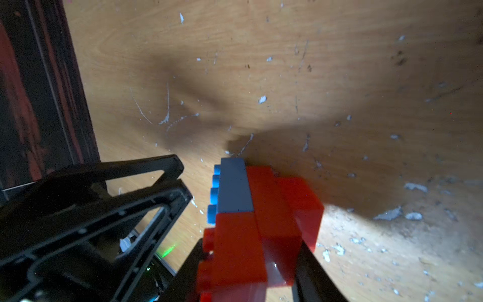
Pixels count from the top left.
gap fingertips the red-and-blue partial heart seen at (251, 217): 2.4 cm
